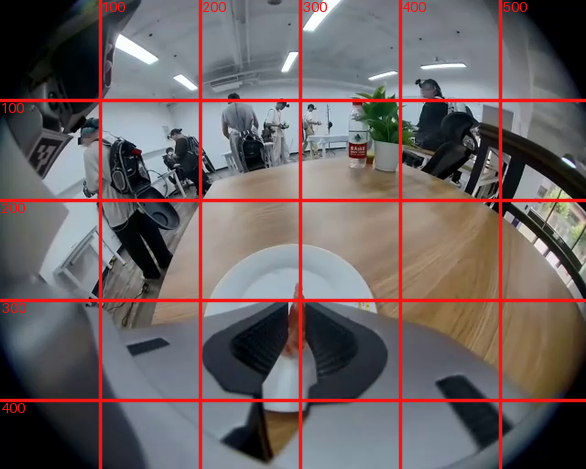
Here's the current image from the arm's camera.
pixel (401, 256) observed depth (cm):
14.2
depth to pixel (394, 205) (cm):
23.1
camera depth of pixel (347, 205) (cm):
24.5
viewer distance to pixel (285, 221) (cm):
22.8
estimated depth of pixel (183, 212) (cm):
226.6
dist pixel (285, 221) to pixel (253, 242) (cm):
6.5
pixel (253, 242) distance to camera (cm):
19.7
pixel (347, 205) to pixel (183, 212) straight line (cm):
304.9
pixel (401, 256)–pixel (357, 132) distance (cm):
42.5
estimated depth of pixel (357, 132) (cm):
36.7
